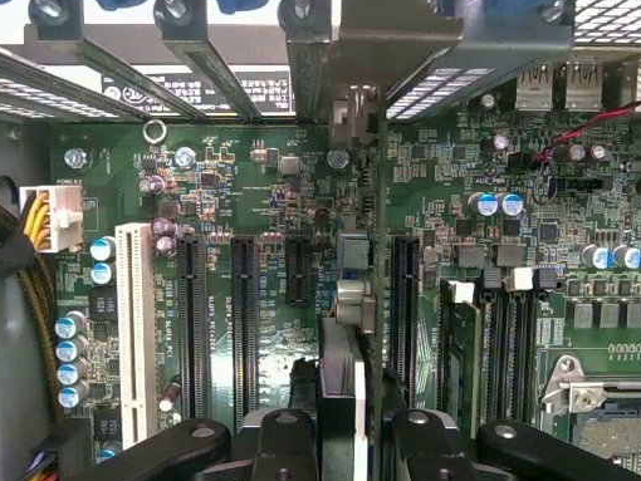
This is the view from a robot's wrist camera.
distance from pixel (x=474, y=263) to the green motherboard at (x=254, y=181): 9.0 cm
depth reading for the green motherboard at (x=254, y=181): 18.9 cm
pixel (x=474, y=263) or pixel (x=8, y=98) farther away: pixel (x=474, y=263)
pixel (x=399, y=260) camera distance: 18.8 cm
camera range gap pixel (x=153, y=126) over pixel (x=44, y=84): 6.9 cm
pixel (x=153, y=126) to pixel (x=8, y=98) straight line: 6.0 cm
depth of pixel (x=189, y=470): 9.1 cm
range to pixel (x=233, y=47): 8.9 cm
